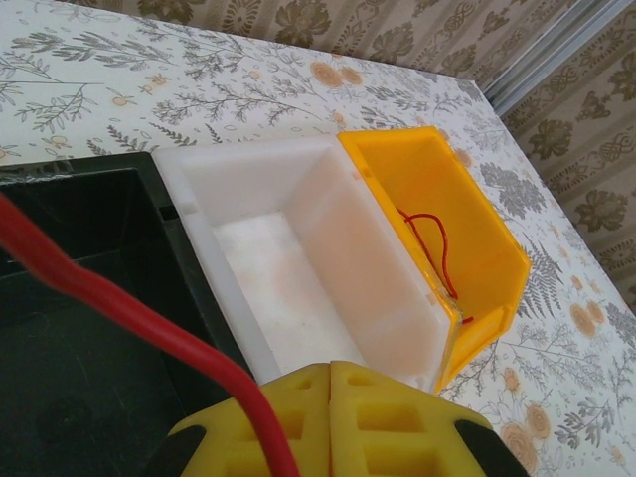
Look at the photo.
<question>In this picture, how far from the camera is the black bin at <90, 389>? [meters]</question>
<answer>The depth is 0.188 meters.</answer>
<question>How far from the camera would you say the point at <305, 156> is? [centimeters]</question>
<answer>It's 24.3 centimeters away.</answer>
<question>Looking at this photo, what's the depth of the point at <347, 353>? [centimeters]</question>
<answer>26.8 centimeters or so.</answer>
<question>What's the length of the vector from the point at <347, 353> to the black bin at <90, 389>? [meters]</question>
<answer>I'd say 0.153 meters.</answer>
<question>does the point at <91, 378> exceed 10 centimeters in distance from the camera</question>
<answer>Yes</answer>
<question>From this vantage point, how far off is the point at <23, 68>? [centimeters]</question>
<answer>25.7 centimeters, roughly.</answer>
